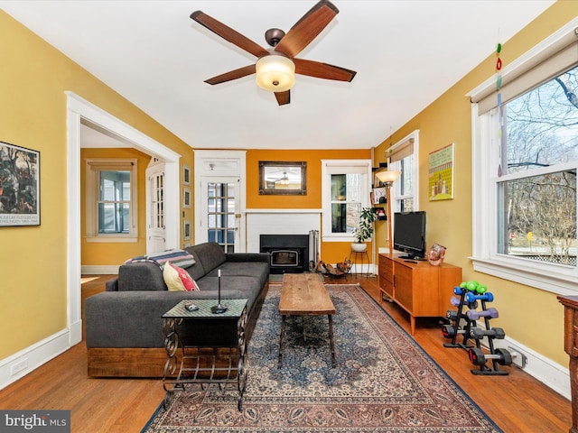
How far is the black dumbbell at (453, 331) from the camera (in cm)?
224.4
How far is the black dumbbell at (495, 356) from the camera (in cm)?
189.3
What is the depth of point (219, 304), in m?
1.640
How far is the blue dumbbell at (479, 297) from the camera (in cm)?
203.5
